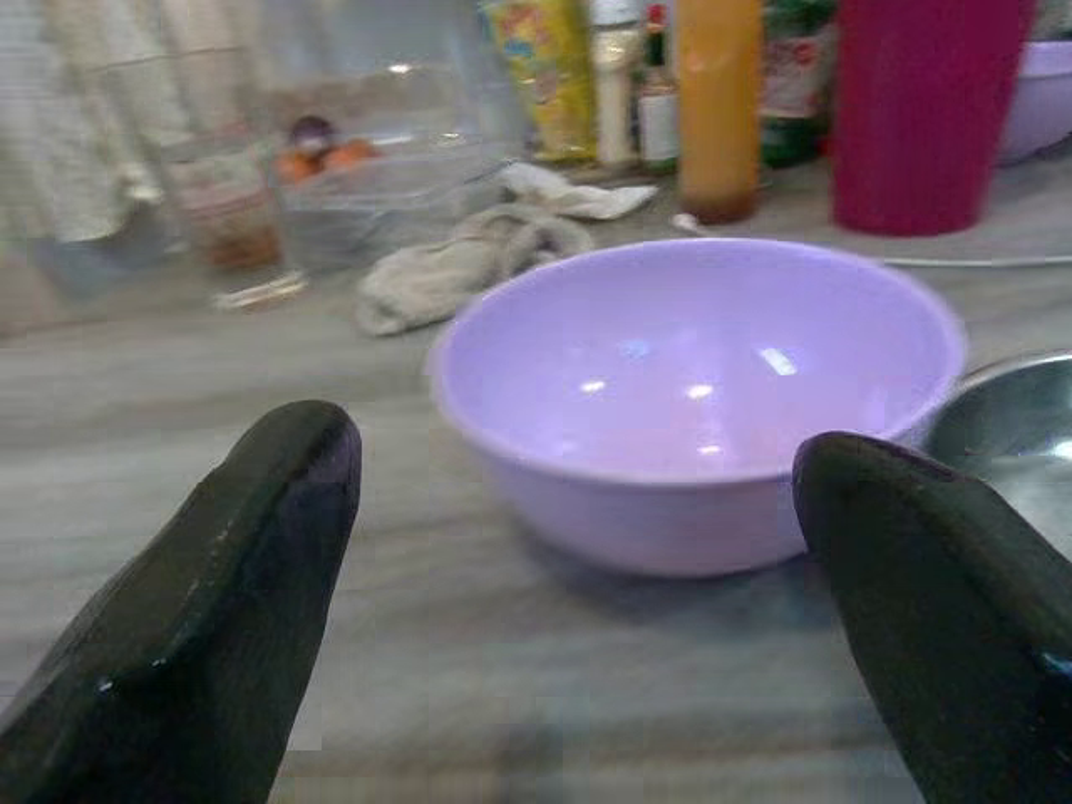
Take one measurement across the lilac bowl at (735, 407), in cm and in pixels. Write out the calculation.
True size ≈ 11.4 cm
Edges: (439, 407), (937, 407)
Size in the image = 937 − 439 = 498 px
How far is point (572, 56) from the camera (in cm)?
57.2
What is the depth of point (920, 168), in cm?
37.1
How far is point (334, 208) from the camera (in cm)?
44.3
